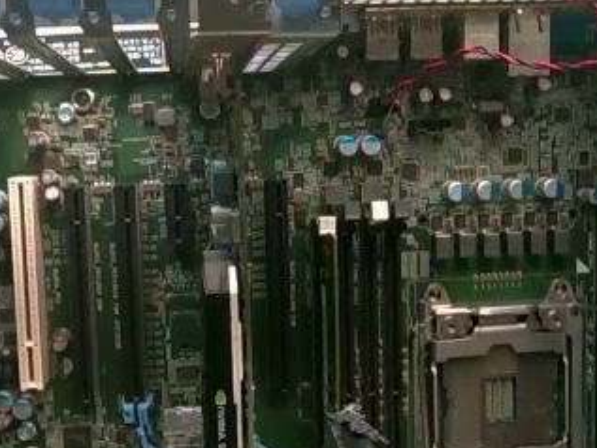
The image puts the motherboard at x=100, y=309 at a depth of 0.304 m.
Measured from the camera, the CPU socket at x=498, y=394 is 0.332 m away.
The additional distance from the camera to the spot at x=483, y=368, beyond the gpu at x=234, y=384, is 0.091 m.
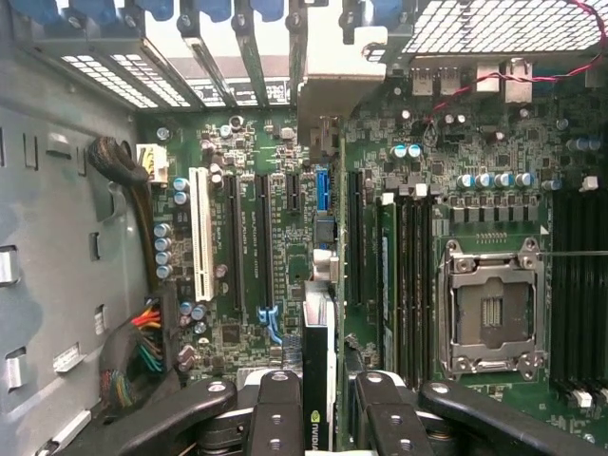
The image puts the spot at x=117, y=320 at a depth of 0.212 m.
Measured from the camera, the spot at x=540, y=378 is 0.267 m away.
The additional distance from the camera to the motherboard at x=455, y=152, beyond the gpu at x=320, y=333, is 0.129 m.
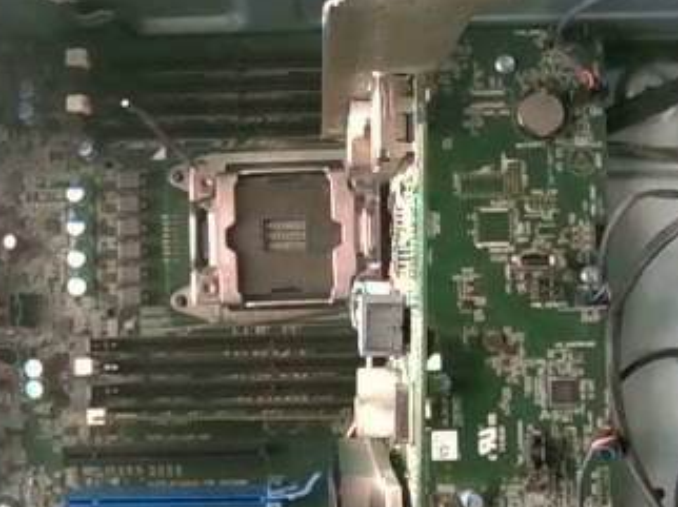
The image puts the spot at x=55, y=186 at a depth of 0.377 m.
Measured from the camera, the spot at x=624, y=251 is 0.376 m away.
